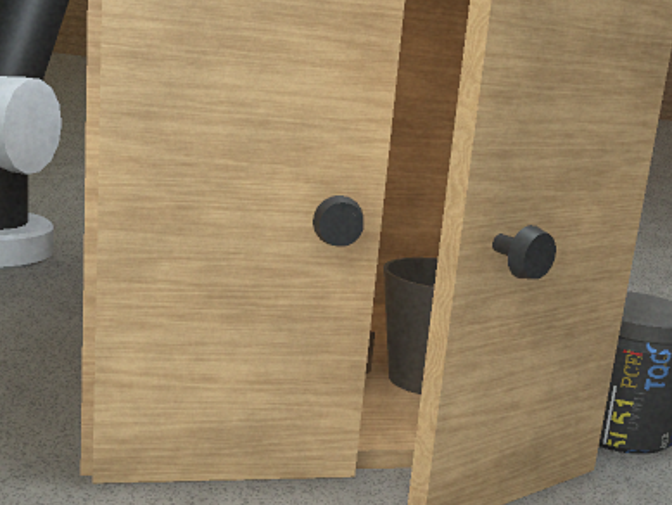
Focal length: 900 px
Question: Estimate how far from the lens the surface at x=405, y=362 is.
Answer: roughly 25.6 in

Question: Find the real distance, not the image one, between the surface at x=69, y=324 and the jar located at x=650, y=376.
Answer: roughly 18.5 in

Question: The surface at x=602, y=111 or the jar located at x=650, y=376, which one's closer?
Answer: the surface at x=602, y=111

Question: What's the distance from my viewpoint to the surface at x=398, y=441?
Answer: roughly 22.6 in

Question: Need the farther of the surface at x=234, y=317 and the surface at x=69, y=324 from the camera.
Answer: the surface at x=69, y=324

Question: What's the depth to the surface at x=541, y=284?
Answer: roughly 19.5 in

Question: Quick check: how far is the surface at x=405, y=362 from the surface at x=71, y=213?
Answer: roughly 25.5 in

